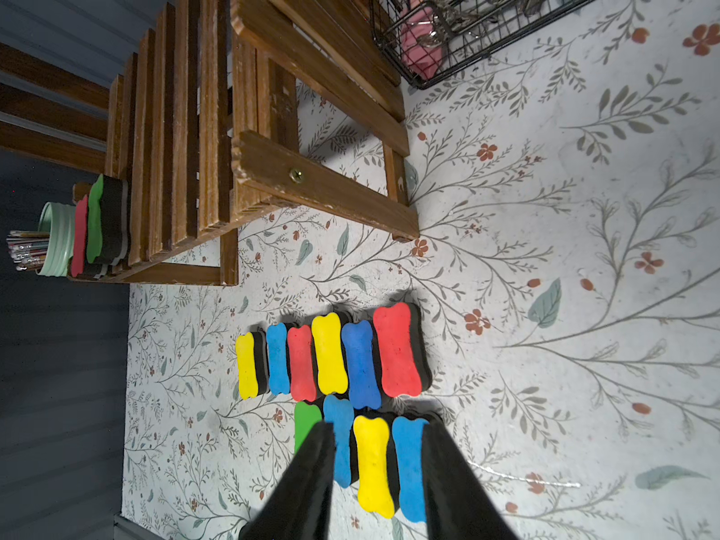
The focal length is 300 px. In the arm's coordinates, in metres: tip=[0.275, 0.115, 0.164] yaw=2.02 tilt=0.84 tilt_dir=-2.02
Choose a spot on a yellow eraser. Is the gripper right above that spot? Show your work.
Yellow eraser: at (371, 430)
Spot straight below the gripper: (505, 367)
Error right in the picture ≈ -0.107 m
Error up in the picture ≈ -0.055 m
Picture right, in the arm's axes = (cos(yaw), sin(yaw)) = (cos(2.02), sin(2.02)) = (-0.434, 0.901)
Picture up, in the arm's axes = (-sin(yaw), cos(yaw)) = (-0.901, -0.434)
Move = error right × picture right + error up × picture up = -0.107 × (-0.434, 0.901) + (-0.055) × (-0.901, -0.434) = (0.096, -0.073) m
New position = tip + move = (0.275, 0.115) + (0.096, -0.073) = (0.371, 0.042) m
Length of the move = √(0.096² + (-0.073)²) = 0.121 m
Lined up (within 0.02 m)? 0.121 ≥ 0.02, so no
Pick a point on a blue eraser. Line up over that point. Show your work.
Blue eraser: at (365, 396)
Spot straight below the gripper: (505, 367)
Error right in the picture ≈ -0.114 m
Error up in the picture ≈ -0.031 m
Picture right, in the arm's axes = (cos(yaw), sin(yaw)) = (cos(2.02), sin(2.02)) = (-0.434, 0.901)
Picture up, in the arm's axes = (-sin(yaw), cos(yaw)) = (-0.901, -0.434)
Move = error right × picture right + error up × picture up = -0.114 × (-0.434, 0.901) + (-0.031) × (-0.901, -0.434) = (0.077, -0.089) m
New position = tip + move = (0.275, 0.115) + (0.077, -0.089) = (0.352, 0.026) m
Length of the move = √(0.077² + (-0.089)²) = 0.118 m
Lined up before the move (within 0.02 m)? 0.118 ≥ 0.02, so no
